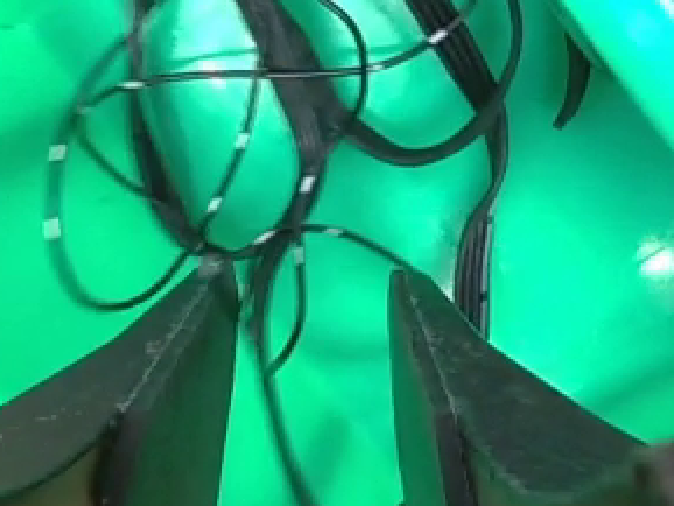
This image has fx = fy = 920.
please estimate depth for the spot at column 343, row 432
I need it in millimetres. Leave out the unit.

203

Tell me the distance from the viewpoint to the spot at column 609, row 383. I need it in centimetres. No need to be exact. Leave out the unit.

19

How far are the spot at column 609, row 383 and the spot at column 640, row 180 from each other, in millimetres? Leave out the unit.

45

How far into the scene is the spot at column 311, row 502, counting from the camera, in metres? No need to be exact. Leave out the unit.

0.18

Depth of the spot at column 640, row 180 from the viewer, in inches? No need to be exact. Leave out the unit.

7

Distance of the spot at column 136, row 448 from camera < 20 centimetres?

Yes

